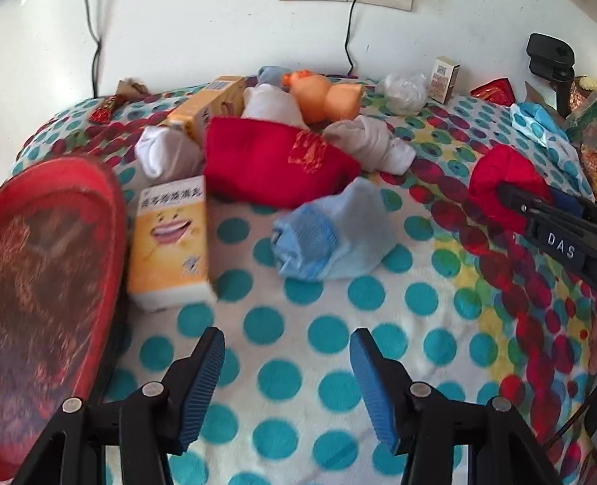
What distance separates the spot at (177, 63) from the camera?
1. 19.5 inches
2. 13.1 inches
=> 2
what depth is the orange toy duck located at (323, 95) at
1. 46.4 inches
2. 21.7 inches
3. 10.2 inches
4. 4.8 inches
=> 3
Who's farther from the camera here, the light blue sock located at (329, 237) or the longer yellow box located at (210, 104)?
1. the longer yellow box
2. the light blue sock
=> 1
